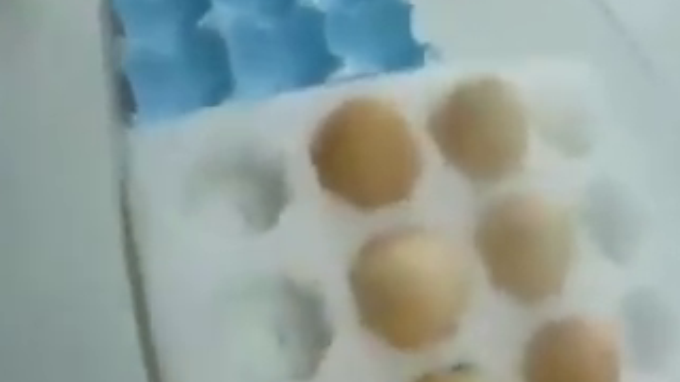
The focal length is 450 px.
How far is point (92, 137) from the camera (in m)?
0.19
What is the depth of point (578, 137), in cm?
18.8
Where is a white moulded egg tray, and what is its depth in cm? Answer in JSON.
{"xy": [248, 248], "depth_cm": 15.4}
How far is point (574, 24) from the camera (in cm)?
25.5
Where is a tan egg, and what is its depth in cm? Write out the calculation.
Location: (367, 156)
Opposite edges: (312, 153), (418, 153)
Span in the image = 418 − 312 = 106 px
Real span ≈ 3.9 cm
Distance = focal length × real span / span in the image = 450 × 3.9 / 106 = 16.6 cm
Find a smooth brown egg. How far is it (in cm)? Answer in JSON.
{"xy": [480, 126], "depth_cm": 16.2}
